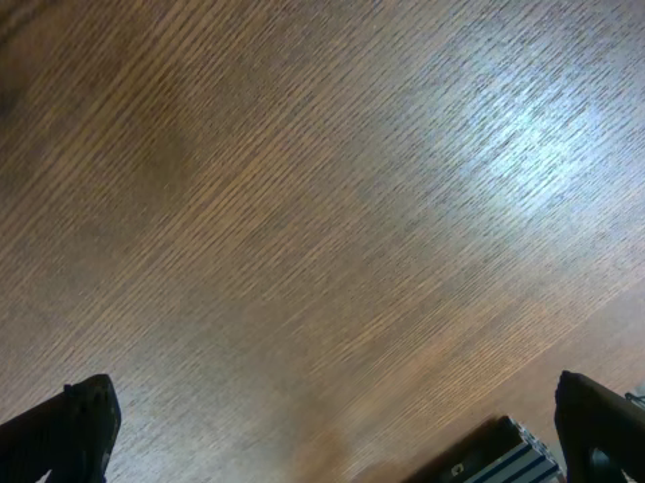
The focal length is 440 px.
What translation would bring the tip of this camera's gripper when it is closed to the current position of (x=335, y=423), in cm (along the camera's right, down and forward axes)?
(0.7, 8.0, 17.8)

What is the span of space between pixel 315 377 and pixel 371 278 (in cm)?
7.2

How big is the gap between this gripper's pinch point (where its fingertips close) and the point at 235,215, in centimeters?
11.4

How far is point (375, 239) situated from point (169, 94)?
10.9 cm

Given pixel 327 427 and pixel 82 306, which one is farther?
pixel 327 427

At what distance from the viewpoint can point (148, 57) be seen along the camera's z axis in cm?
15.6

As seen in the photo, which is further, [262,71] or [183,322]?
[183,322]

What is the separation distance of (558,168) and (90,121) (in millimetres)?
204

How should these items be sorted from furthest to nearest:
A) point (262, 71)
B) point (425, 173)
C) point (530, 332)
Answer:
1. point (530, 332)
2. point (425, 173)
3. point (262, 71)

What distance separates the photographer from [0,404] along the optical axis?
0.224 meters

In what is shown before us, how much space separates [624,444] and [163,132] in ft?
0.548

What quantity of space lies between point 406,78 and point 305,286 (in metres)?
0.106

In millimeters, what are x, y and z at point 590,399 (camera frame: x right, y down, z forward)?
(48, 28, 77)

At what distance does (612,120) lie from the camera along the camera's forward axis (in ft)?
0.648

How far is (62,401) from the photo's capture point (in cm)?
8.1

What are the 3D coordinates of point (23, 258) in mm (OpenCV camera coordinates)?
(-128, 7, 186)

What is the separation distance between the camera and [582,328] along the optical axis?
0.267 m

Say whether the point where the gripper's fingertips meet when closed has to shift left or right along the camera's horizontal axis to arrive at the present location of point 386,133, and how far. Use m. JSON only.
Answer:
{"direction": "right", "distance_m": 0.026}

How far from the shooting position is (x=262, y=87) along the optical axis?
0.549 ft

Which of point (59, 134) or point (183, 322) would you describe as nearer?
point (59, 134)

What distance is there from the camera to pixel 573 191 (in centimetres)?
21.4

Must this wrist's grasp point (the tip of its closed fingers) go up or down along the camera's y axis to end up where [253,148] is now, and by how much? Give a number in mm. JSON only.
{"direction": "up", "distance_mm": 73}

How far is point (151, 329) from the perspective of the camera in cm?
21.5

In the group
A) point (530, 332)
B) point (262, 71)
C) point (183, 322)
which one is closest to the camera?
point (262, 71)

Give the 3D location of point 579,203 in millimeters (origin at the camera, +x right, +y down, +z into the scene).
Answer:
(131, -19, 218)

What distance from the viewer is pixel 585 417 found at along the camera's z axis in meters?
0.077

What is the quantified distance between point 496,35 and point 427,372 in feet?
0.610
